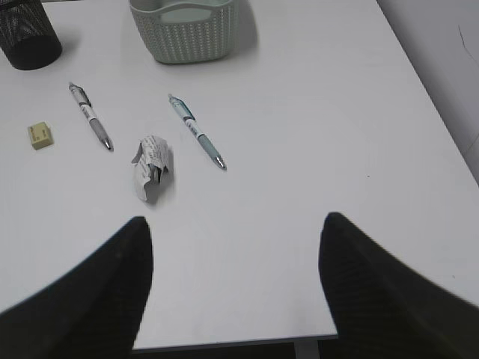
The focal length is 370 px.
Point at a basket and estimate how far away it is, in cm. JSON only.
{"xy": [193, 30], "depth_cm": 48.5}
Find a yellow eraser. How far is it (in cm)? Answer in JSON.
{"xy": [40, 134], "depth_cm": 44.6}
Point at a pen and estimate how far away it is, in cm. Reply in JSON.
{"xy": [178, 105], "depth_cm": 47.8}
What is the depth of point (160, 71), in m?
0.529
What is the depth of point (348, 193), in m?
0.395
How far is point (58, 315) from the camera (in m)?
0.068
